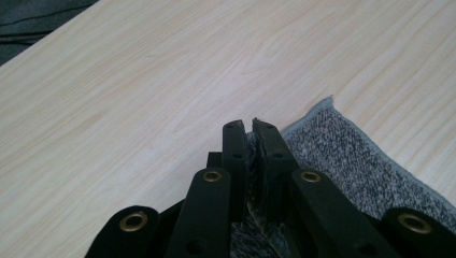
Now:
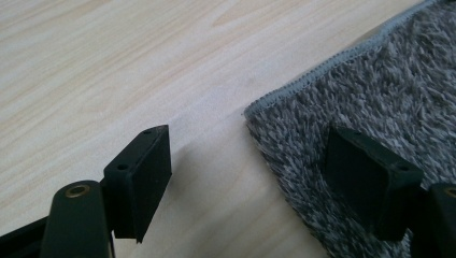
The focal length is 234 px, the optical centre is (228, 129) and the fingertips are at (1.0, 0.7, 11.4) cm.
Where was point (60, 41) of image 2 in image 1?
[67, 156]
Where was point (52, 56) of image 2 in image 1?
[62, 169]
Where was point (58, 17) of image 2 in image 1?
[64, 137]
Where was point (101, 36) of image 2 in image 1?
[96, 148]
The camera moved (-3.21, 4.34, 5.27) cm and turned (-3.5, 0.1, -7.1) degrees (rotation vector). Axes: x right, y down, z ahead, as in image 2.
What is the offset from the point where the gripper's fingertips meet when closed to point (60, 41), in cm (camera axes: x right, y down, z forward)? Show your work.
Match in image 1: (67, 156)
Lens distortion: small
Corrected for the turn = (67, 156) rotated by (3.5, -0.1, 7.1) degrees = (66, 122)
Parallax in y = 122 − 41 = 81 px
Pixels from centre = 122 − 129 = -7 px
Depth = (focal length × move down − pixels from centre × move ahead) / parallax = (234 × 4.34 − (-7) × 5.27) / 81 = (1015.56 − (-36.89)) / 81 = 1052.45 / 81 = 13.0 cm
Right of the camera = (x − centre x) × depth / focal length = (60 − 228) × 13.0 / 234 = -9.3 cm
Down from the camera = (y − centre y) × depth / focal length = (41 − 129) × 13.0 / 234 = -4.9 cm
From the fingertips = (right, down, depth) − fingertips = (-9.3, -4.9, 13.0) − (1.0, 0.7, 11.4) = (-10.3, -5.6, 1.6) cm
Between the fingers? no
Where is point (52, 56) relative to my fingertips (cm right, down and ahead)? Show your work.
Match in image 1: (62, 169)
Lens distortion: small
Corrected for the turn = (62, 169) rotated by (3.5, -0.1, 7.1) degrees = (60, 134)
Parallax in y = 134 − 56 = 78 px
Pixels from centre = 134 − 129 = 5 px
Depth = (focal length × move down − pixels from centre × move ahead) / parallax = (234 × 4.34 − 5 × 5.27) / 78 = (1015.56 − 26.35) / 78 = 989.21 / 78 = 12.7 cm
Right of the camera ≈ -9.7 cm
Down from the camera ≈ -4.0 cm
From the fingertips = (right, down, depth) − fingertips = (-9.7, -4.0, 12.7) − (1.0, 0.7, 11.4) = (-10.7, -4.7, 1.3) cm
Between the fingers? no
